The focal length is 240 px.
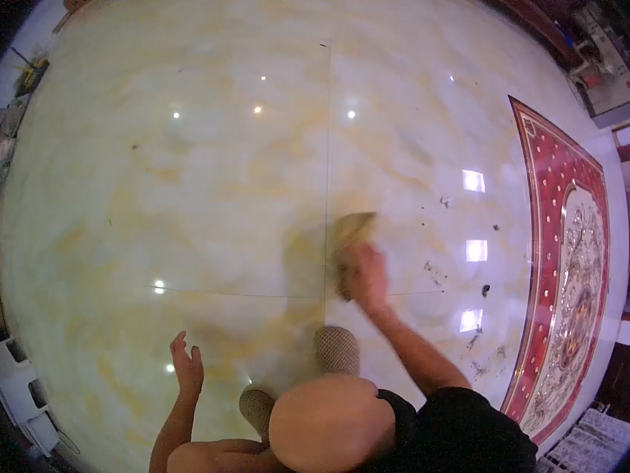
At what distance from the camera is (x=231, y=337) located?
21.56 inches

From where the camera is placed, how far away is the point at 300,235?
565mm

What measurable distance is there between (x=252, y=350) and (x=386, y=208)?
49.4cm

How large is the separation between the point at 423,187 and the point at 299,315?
0.470m

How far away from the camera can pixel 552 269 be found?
65.4 cm

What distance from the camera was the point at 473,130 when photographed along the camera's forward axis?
63.7 cm

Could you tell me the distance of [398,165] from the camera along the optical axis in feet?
2.013

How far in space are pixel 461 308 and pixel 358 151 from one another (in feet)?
1.783

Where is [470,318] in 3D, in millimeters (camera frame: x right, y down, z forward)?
(474, 255, 598)

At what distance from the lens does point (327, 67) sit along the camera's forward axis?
59.9 centimetres

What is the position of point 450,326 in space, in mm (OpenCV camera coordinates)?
(395, 266, 597)

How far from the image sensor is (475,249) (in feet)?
1.981

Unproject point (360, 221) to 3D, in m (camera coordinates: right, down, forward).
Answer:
(0.095, -0.031, 0.502)

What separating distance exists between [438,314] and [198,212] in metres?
0.707

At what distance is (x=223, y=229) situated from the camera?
56.9 centimetres

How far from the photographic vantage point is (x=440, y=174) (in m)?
0.618

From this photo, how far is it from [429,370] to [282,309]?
14.13 inches

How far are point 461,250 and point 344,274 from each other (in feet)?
1.311
